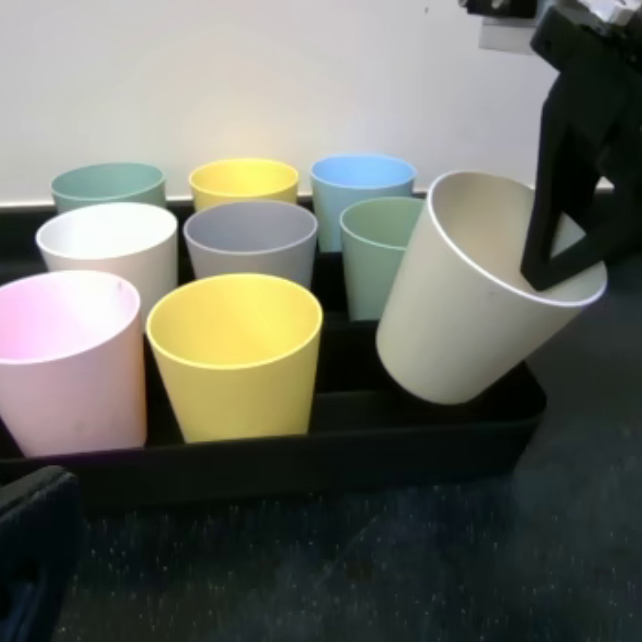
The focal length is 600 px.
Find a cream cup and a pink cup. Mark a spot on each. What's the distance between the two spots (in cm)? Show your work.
Cream cup: at (466, 293), depth ≈ 22.2 cm
Pink cup: at (50, 359), depth ≈ 23.3 cm
Gap across the image ≈ 16.2 cm
Depth gap = 23.3 − 22.2 = 1.1 cm
Straight-line distance = √(gap across the image² + depth gap²) = √(16.2² + 1.1²) = 16.2 cm
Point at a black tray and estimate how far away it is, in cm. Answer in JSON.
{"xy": [308, 458], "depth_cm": 27.8}
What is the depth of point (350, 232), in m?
0.357
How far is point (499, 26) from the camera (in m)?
0.238
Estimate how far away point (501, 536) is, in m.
0.272
